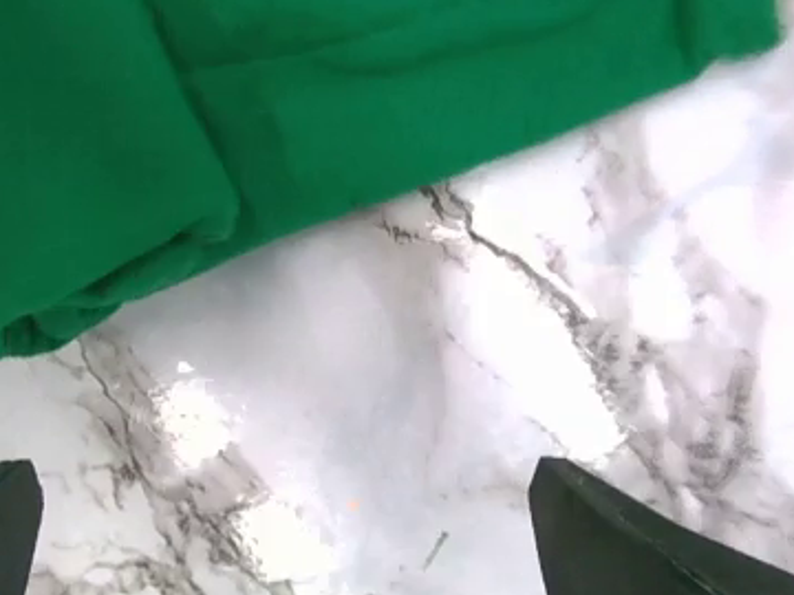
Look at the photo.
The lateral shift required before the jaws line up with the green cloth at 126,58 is 3.9 centimeters left.
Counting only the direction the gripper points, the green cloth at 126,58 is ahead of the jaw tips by 11.2 centimeters.
